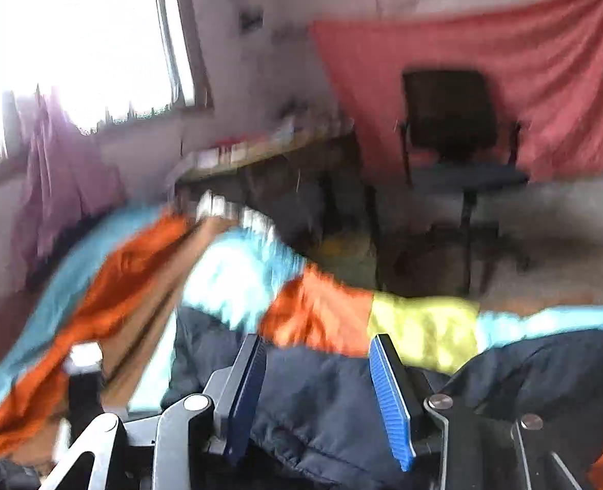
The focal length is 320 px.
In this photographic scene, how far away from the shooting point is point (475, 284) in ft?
4.02

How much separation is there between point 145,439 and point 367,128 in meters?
1.75

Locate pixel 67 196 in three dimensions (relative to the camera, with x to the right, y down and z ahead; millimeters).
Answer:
(-704, -154, 744)

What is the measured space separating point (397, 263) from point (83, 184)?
4.566 feet

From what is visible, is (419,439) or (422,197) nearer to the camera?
(419,439)

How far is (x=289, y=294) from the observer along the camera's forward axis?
58.7 cm

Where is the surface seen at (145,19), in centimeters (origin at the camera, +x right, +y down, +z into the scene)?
(-70.1, -99.9, 98.7)

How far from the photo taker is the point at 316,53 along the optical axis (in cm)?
157.9

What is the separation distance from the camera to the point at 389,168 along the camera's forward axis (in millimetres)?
1656

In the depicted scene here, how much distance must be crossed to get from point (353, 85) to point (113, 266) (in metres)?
1.47

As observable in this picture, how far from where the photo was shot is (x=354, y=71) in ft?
4.93

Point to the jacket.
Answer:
(322, 418)

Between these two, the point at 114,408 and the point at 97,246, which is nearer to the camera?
the point at 114,408

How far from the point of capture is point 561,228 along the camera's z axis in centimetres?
128.9

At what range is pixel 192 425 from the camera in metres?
0.06

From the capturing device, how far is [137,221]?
32.60 inches

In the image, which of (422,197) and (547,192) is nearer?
(547,192)

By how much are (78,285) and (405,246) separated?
155.8cm
